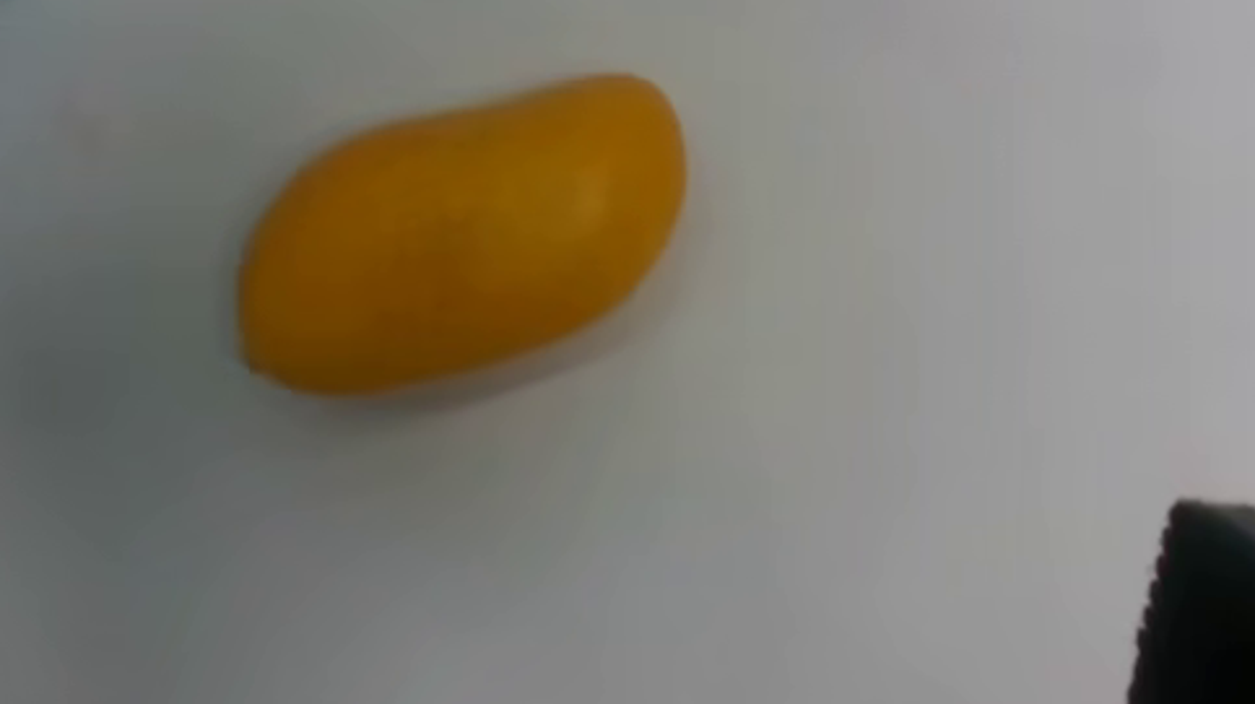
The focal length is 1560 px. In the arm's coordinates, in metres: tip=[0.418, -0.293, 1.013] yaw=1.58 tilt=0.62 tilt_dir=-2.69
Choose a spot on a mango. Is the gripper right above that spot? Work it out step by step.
Mango: at (463, 229)
Where the gripper would land: (806, 527)
Gap right in the image ~ -0.069 m
Gap up in the image ~ 0.070 m
Image right, in the arm's axes = (cos(yaw), sin(yaw)) = (cos(1.58), sin(1.58)) = (-0.009, 1.000)
Image up, in the arm's axes = (-sin(yaw), cos(yaw)) = (-1.000, -0.009)
Move = gap right * image right + gap up * image up = -0.069 * (-0.009, 1.000) + 0.070 * (-1.000, -0.009) = (-0.069, -0.070) m
Target = tip + move = (0.418, -0.293) + (-0.069, -0.070) = (0.349, -0.363) m
Length of the move = sqrt((-0.069)**2 + (-0.070)**2) = 0.098 m
Lined up (within 0.02 m)? 0.098 >= 0.02, so no
